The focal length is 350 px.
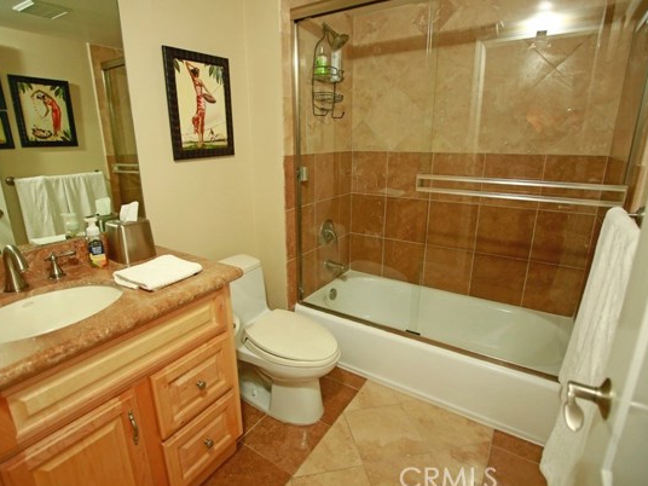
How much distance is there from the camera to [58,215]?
51.4 inches

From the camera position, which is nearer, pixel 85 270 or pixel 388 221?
pixel 85 270

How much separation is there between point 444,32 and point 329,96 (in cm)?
77

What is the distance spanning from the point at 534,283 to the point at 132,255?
220 centimetres

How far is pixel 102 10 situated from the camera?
1295 mm

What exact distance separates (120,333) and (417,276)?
2003mm

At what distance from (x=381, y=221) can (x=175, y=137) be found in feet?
5.03

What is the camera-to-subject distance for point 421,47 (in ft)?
7.18

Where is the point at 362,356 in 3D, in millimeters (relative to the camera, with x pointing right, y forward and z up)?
(220, 2047, -661)

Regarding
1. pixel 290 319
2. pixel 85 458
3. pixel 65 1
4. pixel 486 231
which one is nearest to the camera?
pixel 85 458

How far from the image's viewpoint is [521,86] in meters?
1.98

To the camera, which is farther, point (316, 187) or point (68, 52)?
point (316, 187)

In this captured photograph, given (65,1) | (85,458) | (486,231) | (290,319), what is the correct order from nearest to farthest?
(85,458), (65,1), (290,319), (486,231)

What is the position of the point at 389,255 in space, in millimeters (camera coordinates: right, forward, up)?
(490, 2613, -94)

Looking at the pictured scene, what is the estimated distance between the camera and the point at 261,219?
2149mm

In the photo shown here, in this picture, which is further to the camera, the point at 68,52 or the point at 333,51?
the point at 333,51

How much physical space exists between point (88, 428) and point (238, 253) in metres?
1.25

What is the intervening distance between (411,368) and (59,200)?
180 centimetres

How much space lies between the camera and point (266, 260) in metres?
2.21

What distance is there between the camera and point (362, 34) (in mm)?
2339

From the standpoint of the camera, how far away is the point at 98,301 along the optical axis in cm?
118

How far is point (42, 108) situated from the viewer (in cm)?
119

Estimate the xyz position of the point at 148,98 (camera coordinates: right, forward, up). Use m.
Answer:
(-0.77, 1.49, 0.63)
